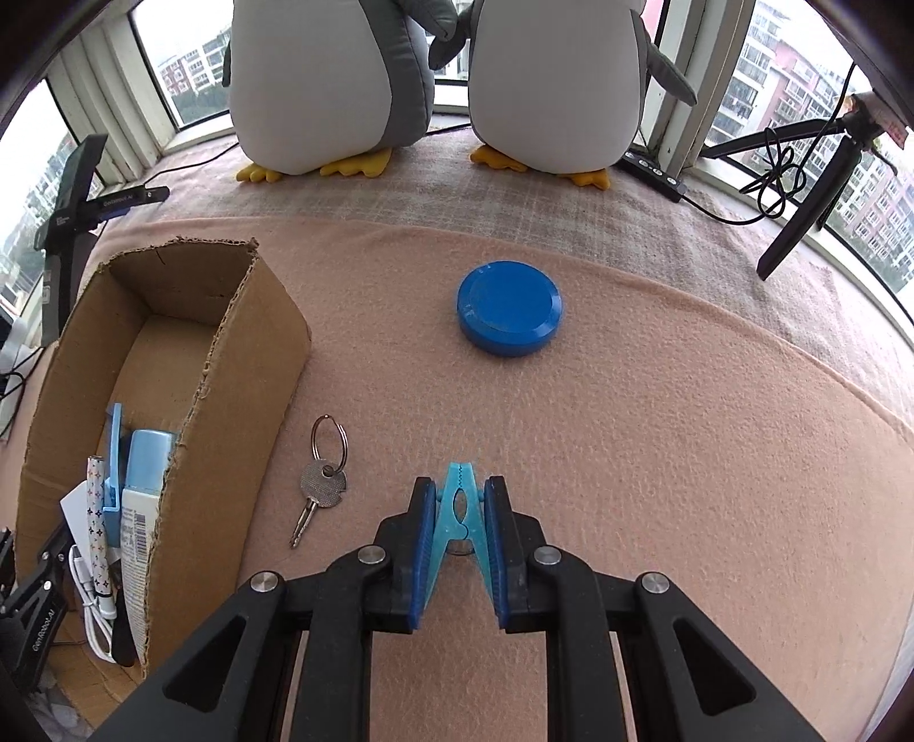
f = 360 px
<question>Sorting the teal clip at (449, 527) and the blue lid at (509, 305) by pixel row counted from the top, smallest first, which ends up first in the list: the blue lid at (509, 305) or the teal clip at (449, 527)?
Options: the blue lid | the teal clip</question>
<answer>the blue lid</answer>
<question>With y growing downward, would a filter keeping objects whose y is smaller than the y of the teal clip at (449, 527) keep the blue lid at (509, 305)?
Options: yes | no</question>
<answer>yes</answer>
